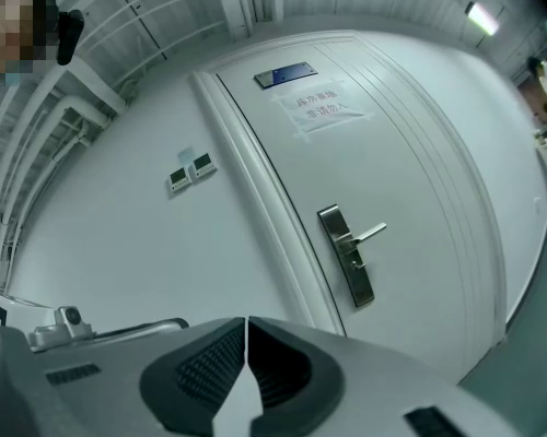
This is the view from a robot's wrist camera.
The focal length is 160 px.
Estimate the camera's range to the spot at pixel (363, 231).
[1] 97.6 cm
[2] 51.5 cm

[2]

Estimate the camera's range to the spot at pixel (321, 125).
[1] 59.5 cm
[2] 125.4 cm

[1]

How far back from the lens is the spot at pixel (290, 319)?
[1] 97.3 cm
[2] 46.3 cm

[2]

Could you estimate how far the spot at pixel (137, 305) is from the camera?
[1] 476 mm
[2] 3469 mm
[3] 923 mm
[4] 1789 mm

[1]

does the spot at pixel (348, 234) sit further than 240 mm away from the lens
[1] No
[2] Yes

[2]

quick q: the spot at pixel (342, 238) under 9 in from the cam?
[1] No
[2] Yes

[1]

